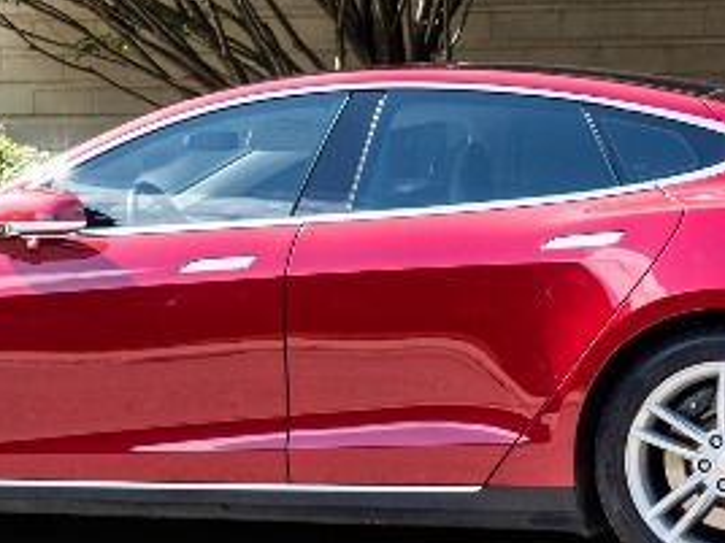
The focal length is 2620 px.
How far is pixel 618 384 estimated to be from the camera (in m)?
7.43

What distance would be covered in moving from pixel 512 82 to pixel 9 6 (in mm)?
10265

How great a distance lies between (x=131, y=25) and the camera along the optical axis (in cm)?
1515

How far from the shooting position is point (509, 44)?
16855mm

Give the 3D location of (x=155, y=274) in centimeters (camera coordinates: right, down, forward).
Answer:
(-62, 1, 784)

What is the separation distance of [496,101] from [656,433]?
45.8 inches

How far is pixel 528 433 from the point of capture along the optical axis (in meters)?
7.47

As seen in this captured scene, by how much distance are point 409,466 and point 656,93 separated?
4.38ft

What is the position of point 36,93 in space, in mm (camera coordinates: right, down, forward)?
(-2199, -1204, 17715)

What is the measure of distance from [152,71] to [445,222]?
790 cm

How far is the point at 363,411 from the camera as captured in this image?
7.64 meters

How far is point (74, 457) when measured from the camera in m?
7.97

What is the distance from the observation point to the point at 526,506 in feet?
24.7

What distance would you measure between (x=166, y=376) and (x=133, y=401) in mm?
136

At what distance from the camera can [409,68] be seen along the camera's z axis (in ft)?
26.7

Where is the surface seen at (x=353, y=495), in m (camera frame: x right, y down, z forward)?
(-0.03, 0.66, 7.66)

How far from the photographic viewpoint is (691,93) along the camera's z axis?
787 centimetres

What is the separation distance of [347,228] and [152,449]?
889 millimetres
